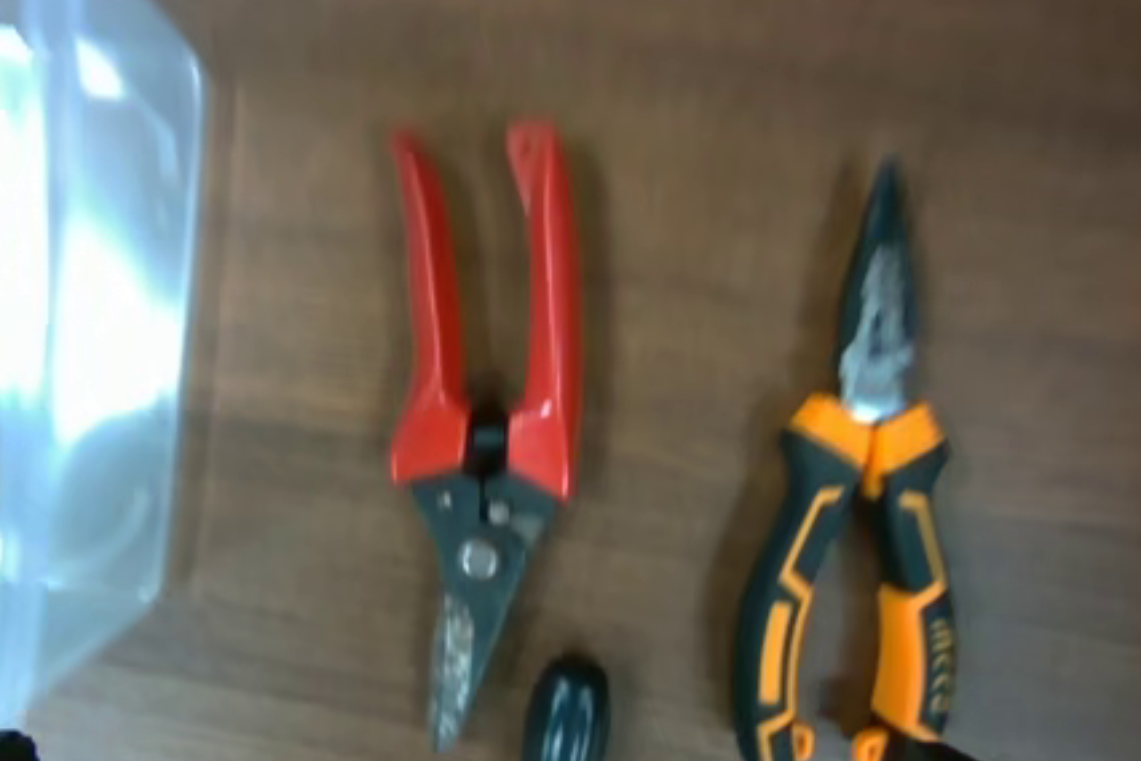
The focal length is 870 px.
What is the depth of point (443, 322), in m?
0.23
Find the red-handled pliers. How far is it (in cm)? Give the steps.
Position in the image: (486, 459)
Edge pixels: (395, 435), (574, 437)
Size in the image = √((574 − 395)² + (437 − 435)²) = 179 px
Physical size ≈ 4.8 cm
Distance = focal length × physical size / size in the image = 870 × 4.8 / 179 = 23.3 cm
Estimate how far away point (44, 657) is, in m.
0.27
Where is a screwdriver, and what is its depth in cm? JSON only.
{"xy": [569, 700], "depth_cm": 23.4}
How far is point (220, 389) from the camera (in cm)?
25.2
